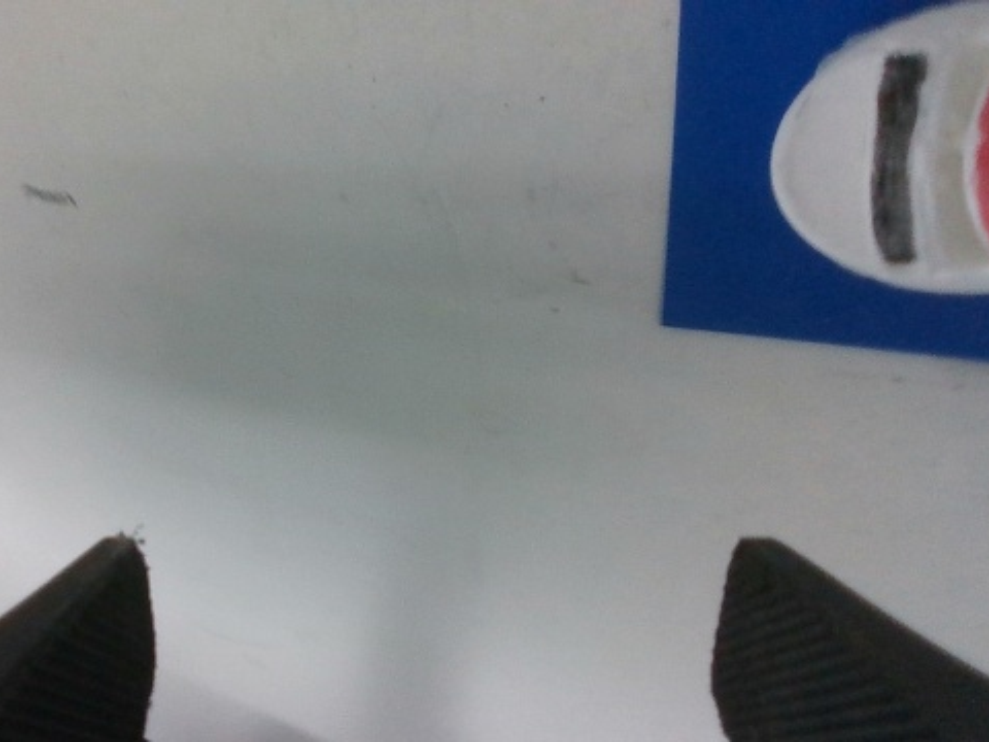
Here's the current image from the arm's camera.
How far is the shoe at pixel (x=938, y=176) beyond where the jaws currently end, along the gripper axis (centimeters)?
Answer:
9.8 centimeters
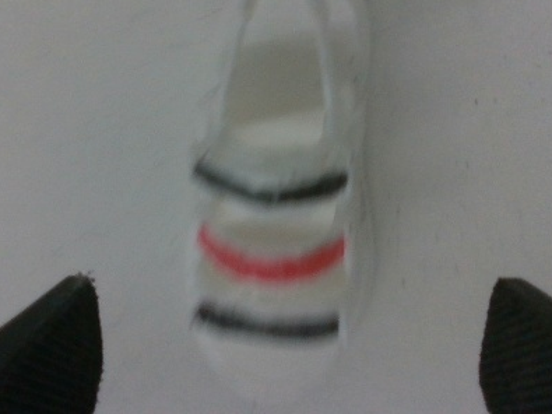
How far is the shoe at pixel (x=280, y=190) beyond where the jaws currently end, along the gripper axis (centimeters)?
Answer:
6.5 centimeters
